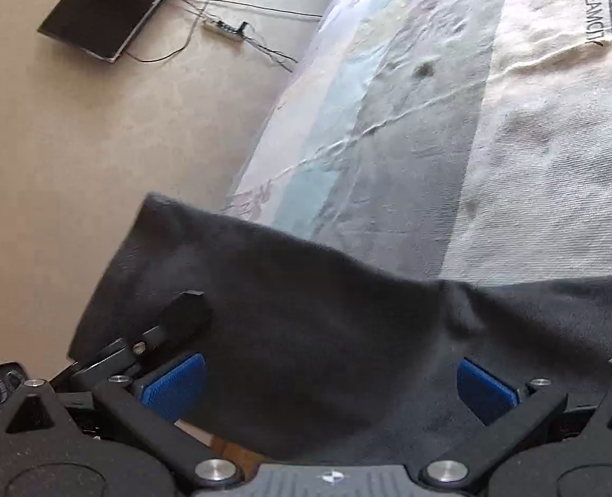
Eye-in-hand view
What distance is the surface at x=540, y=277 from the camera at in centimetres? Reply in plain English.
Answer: The surface at x=540, y=277 sits 18.4 cm from the camera.
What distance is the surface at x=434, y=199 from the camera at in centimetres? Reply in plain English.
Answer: The surface at x=434, y=199 sits 29.4 cm from the camera.
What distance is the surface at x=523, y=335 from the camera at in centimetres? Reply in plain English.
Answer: The surface at x=523, y=335 sits 16.4 cm from the camera.
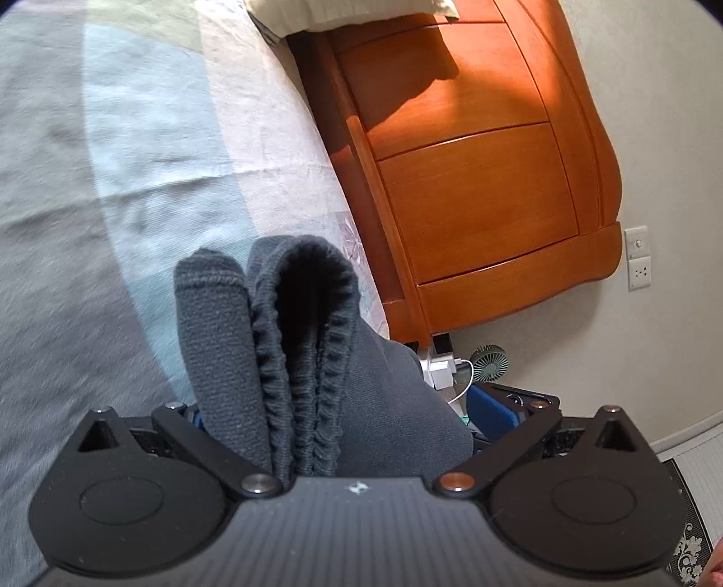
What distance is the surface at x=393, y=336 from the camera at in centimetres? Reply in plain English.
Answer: The surface at x=393, y=336 sits 72.3 cm from the camera.
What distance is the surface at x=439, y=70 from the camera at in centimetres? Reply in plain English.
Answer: The surface at x=439, y=70 sits 53.7 cm from the camera.
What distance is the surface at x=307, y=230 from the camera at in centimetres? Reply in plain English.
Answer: The surface at x=307, y=230 sits 44.4 cm from the camera.
